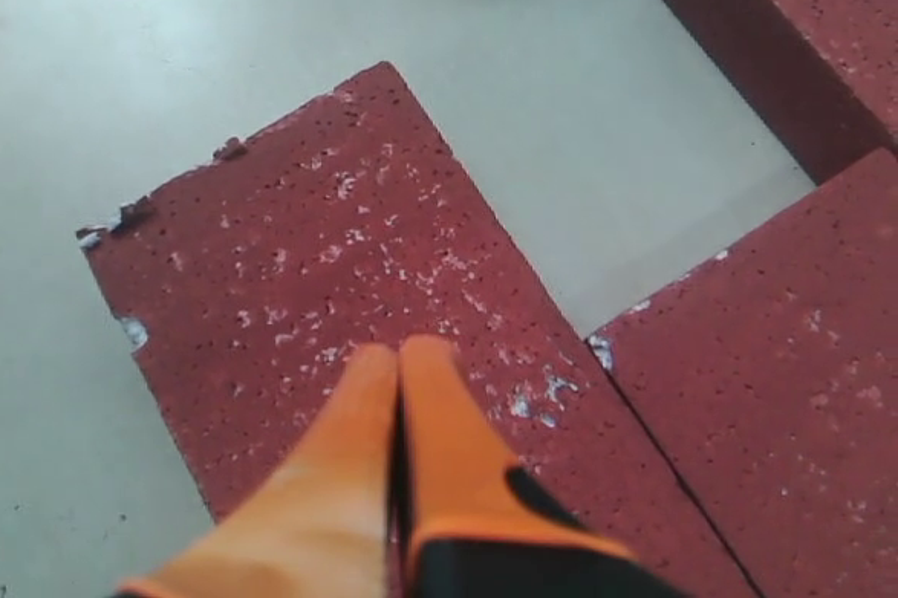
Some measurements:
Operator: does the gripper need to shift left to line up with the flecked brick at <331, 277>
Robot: yes
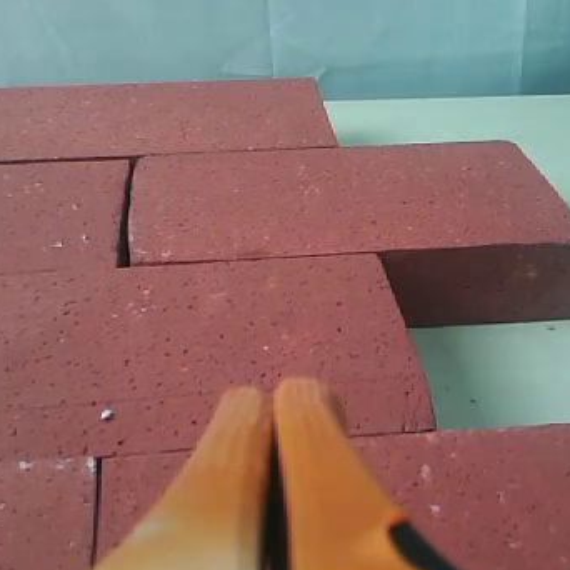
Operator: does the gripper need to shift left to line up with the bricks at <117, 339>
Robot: yes
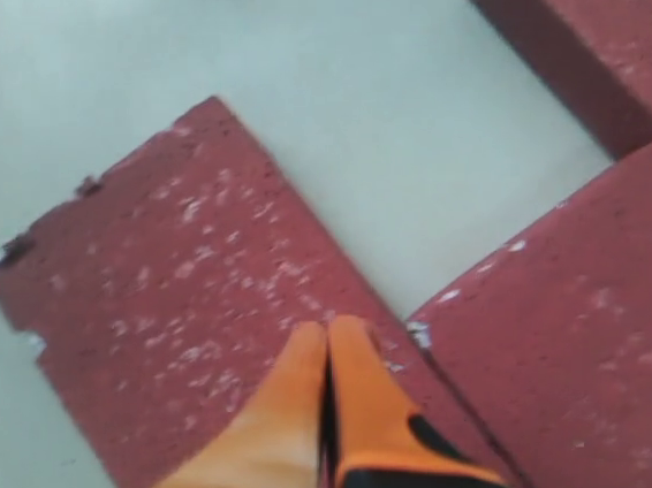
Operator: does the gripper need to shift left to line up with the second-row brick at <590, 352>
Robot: no
